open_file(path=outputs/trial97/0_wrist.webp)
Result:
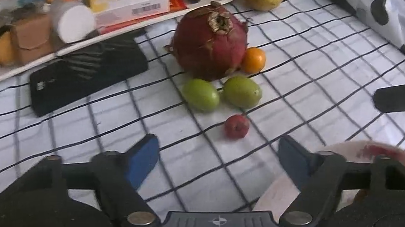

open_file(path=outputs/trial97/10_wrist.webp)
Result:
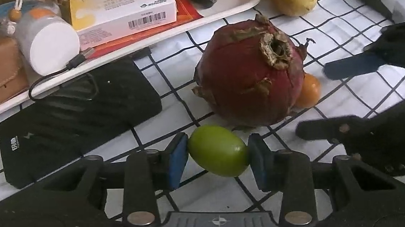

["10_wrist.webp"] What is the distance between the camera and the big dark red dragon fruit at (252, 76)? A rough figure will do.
About 16 centimetres
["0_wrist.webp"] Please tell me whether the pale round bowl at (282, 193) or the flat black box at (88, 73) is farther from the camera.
The flat black box
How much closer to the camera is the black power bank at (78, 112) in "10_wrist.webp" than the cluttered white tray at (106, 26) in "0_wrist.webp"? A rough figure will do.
14 centimetres
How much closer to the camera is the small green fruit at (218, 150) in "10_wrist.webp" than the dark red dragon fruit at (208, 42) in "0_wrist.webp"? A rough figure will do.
10 centimetres
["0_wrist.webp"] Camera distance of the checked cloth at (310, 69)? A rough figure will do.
About 31 centimetres
